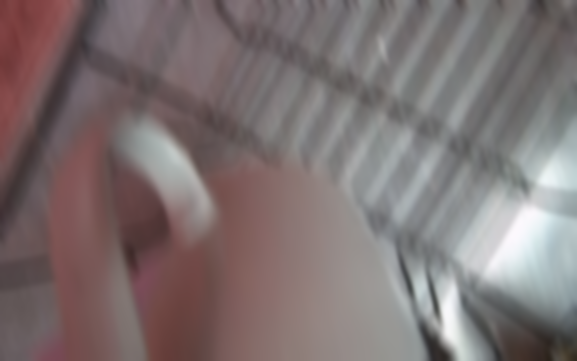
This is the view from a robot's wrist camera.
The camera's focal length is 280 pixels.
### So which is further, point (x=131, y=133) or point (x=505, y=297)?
Point (x=505, y=297)

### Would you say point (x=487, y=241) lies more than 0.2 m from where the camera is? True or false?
True

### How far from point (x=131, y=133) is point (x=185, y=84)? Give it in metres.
Approximately 0.218 m

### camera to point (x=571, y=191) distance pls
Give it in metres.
Approximately 0.235 m

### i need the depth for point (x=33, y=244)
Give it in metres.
Approximately 0.283 m

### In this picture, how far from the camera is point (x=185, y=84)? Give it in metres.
Approximately 0.260 m

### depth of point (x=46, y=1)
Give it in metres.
Approximately 0.267 m

